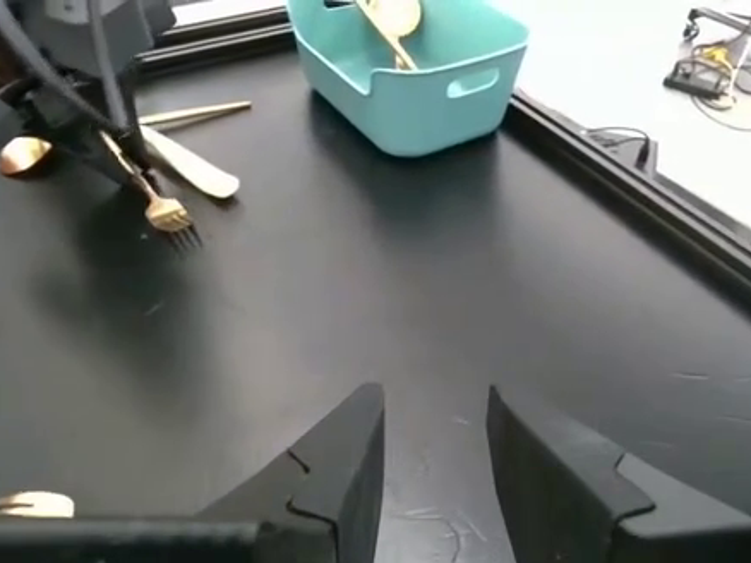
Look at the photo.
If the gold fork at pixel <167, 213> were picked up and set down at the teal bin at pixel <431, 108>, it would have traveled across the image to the right.
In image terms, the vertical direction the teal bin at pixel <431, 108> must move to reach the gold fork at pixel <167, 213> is down.
